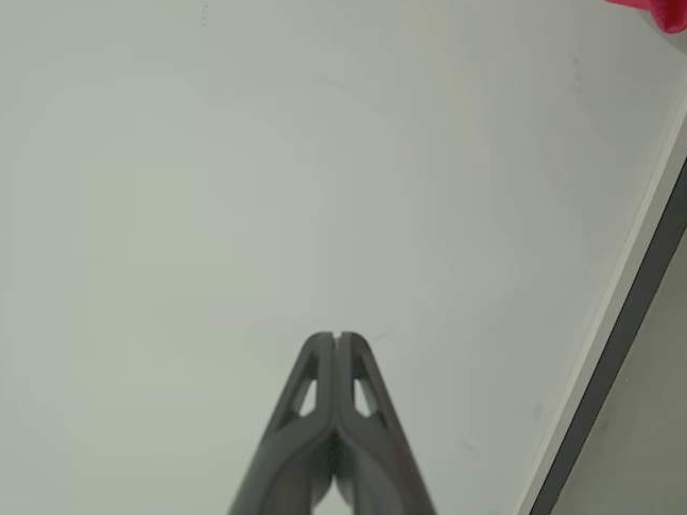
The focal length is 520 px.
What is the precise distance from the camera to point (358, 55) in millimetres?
573

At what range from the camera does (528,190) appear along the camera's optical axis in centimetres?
64.7

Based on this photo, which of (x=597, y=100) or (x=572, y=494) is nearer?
(x=597, y=100)

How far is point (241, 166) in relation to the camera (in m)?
0.616

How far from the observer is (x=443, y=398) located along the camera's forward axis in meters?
0.780

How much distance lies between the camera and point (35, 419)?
0.753 meters

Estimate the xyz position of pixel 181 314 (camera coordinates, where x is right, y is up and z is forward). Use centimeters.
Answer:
(-21.8, -7.7, 69.4)

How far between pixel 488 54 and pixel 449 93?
55 mm

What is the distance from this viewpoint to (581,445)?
32.67 inches

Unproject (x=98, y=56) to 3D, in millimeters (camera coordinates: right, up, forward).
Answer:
(-254, 207, 559)

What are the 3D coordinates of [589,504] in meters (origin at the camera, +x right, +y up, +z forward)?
(0.398, -0.398, 0.793)

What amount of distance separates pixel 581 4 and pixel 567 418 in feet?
1.901

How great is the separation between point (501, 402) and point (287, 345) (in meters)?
0.348

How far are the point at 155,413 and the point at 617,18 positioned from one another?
0.775 metres

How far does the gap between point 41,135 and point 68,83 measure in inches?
2.68

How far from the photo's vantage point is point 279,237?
65.5cm

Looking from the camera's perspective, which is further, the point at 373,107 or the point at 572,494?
the point at 572,494

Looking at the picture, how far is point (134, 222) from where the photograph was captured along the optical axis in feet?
2.089

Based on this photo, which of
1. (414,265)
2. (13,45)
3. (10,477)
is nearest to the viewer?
(13,45)

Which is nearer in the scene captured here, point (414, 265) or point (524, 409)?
point (414, 265)

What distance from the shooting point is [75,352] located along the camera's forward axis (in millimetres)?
708

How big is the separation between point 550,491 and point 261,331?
58.9 cm

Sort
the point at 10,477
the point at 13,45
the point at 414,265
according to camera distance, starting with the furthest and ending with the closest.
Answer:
the point at 10,477 > the point at 414,265 > the point at 13,45
